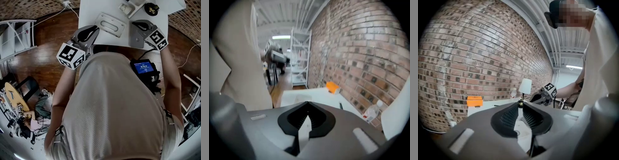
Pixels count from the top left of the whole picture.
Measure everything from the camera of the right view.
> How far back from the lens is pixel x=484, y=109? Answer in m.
0.342 m
